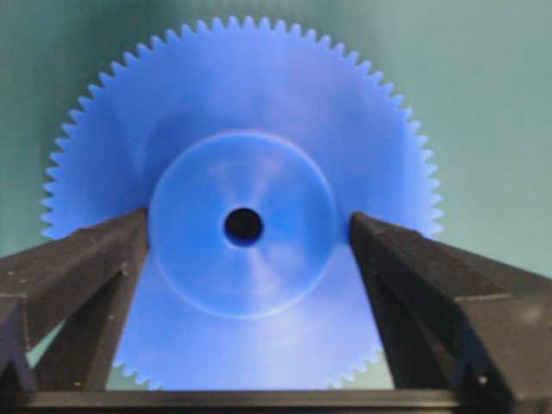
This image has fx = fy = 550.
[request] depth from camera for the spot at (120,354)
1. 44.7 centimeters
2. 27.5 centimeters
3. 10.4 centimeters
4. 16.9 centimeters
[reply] 4
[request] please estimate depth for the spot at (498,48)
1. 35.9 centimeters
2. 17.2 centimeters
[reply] 2
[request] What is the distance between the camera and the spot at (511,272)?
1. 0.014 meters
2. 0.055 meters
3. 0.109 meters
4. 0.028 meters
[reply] 3
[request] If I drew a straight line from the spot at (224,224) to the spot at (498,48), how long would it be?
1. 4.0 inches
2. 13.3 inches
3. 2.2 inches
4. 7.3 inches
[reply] 1
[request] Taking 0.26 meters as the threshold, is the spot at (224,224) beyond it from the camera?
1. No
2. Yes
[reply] 1
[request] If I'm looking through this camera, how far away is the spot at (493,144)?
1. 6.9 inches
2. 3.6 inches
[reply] 1
